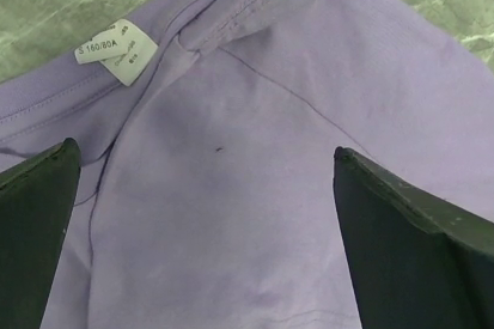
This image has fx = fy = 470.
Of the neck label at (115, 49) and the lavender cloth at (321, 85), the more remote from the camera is the lavender cloth.
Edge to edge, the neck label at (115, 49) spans 0.027 m.
